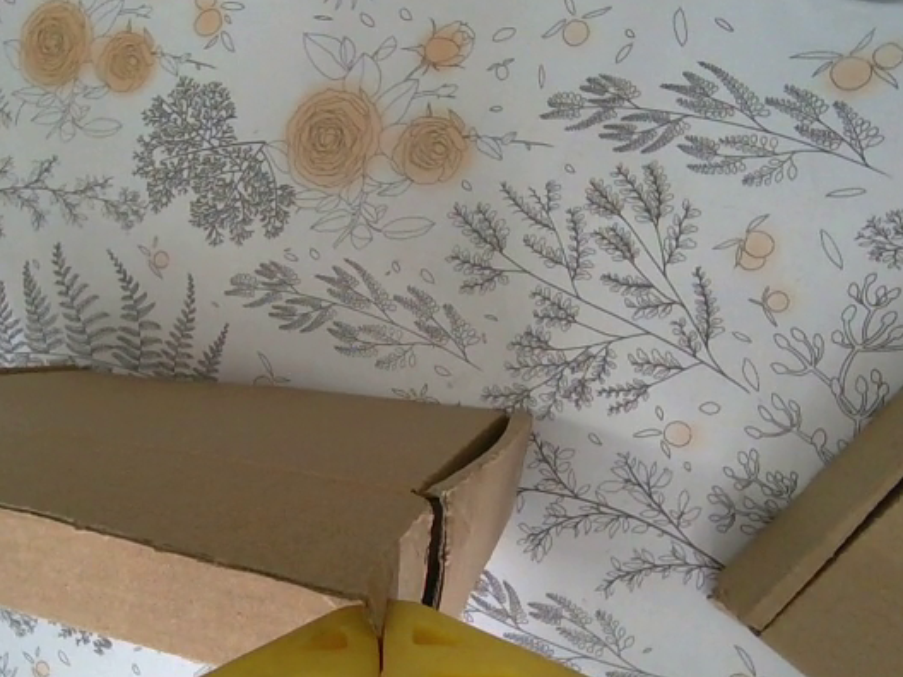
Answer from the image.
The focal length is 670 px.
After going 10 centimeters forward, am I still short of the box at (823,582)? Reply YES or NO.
NO.
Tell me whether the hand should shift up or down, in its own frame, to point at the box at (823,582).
Down.
